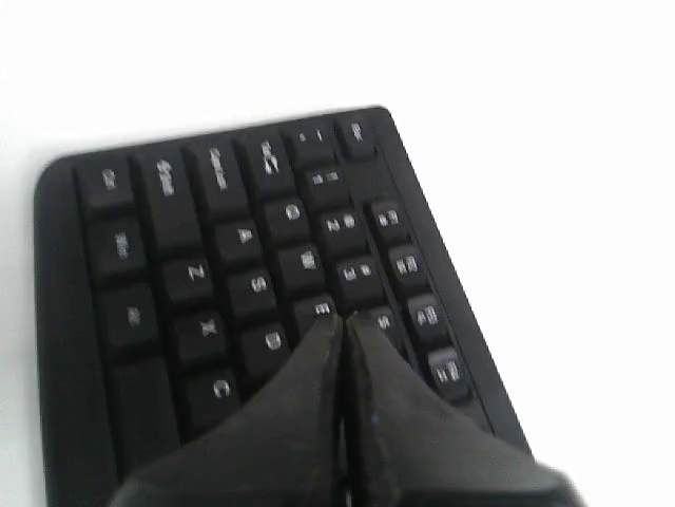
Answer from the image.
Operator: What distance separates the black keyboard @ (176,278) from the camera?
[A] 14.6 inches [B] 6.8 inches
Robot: [B]
